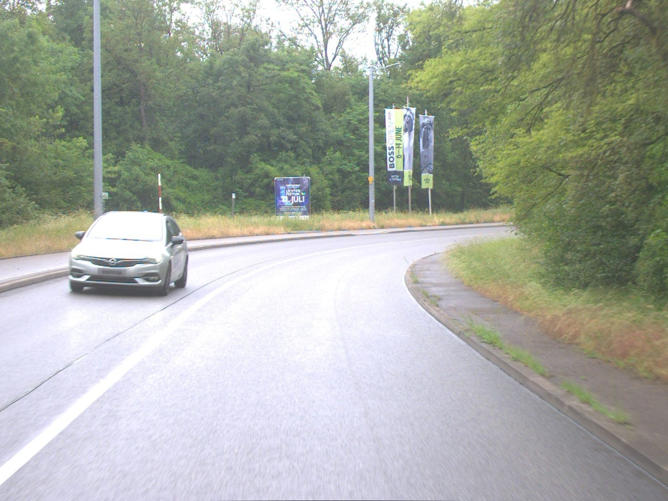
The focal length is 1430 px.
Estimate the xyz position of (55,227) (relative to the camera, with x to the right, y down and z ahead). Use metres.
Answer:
(-8.37, -0.67, 42.92)

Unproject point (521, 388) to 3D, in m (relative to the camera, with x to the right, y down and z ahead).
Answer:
(1.81, 1.32, 13.81)

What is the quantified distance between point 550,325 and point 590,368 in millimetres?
4899

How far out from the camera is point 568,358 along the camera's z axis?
15.6 m

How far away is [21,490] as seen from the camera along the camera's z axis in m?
8.06

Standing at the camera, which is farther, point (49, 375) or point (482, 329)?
point (482, 329)

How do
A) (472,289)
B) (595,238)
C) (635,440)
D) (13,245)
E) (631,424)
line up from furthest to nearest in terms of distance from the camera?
(13,245) > (472,289) > (595,238) > (631,424) > (635,440)

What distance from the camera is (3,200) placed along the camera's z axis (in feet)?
157

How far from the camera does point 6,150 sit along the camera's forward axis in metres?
53.1

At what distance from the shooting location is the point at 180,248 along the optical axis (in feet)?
85.1

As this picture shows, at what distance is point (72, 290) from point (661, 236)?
404 inches

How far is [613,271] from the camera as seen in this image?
85.6ft

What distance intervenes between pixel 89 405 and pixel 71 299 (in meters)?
11.9

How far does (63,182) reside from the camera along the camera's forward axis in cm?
5275

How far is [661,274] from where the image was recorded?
21929 mm

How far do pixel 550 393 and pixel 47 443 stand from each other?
16.5 feet

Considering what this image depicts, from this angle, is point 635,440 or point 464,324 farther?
point 464,324

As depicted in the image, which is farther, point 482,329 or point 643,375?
point 482,329

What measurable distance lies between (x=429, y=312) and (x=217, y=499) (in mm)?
16859

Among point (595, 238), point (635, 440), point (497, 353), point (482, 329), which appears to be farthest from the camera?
point (595, 238)

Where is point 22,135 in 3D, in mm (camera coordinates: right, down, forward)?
(-11123, -4059, 51039)

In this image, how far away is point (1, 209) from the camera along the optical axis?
46889 millimetres

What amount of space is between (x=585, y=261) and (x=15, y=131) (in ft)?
93.0
